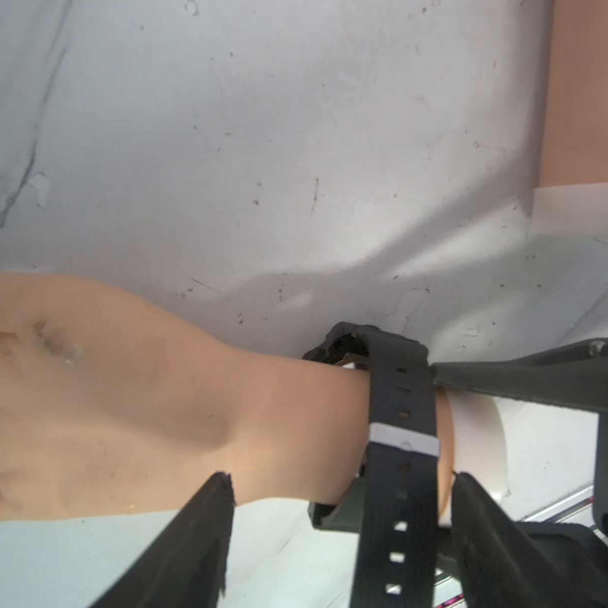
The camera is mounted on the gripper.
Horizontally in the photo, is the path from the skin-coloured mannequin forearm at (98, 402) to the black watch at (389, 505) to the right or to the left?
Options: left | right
right
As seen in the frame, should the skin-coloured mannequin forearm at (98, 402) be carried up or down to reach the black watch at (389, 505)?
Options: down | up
down
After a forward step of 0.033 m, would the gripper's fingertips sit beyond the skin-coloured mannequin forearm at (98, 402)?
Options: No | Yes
Yes
